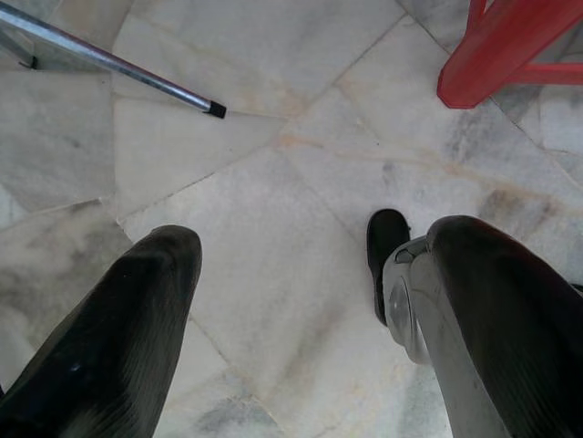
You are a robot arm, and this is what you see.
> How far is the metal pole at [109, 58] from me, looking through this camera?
501 millimeters
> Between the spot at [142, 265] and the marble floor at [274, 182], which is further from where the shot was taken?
the marble floor at [274, 182]
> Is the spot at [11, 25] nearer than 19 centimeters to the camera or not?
no
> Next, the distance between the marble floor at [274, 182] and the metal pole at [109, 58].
303 millimeters
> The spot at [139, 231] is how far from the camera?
675 millimeters
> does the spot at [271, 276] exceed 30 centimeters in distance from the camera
yes
